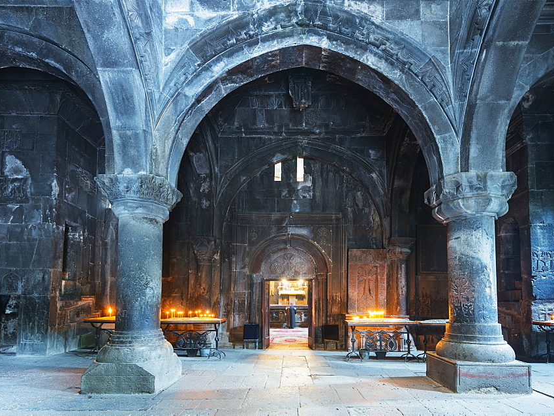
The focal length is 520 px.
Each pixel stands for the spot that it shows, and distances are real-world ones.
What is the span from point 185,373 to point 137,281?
1820mm

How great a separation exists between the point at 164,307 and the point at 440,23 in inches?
334

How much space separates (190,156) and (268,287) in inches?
148

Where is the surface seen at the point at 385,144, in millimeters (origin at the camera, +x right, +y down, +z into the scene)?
(2397, -1392, 11324)

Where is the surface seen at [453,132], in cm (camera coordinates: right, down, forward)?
(220, -93, 638)

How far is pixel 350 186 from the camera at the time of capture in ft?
39.7

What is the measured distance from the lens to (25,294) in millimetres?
8992

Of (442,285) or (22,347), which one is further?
(442,285)

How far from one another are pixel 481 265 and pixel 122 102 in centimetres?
466

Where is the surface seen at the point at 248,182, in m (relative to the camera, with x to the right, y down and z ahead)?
(-0.65, -0.60, 12.14)

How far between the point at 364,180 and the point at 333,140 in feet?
3.68

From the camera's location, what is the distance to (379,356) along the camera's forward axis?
9091 millimetres

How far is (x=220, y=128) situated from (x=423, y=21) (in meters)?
5.79

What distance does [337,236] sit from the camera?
11.9 metres

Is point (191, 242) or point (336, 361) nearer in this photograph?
point (336, 361)

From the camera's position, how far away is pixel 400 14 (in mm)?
6511

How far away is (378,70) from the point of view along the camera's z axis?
6581 mm

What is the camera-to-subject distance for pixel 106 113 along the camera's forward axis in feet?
20.7

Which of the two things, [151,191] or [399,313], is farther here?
[399,313]

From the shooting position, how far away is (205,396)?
223 inches

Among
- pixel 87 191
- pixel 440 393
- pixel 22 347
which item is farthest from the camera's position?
pixel 87 191

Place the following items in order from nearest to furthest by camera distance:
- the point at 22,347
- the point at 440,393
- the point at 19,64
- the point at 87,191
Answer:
the point at 440,393 → the point at 19,64 → the point at 22,347 → the point at 87,191

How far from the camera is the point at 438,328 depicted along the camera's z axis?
10.4 metres
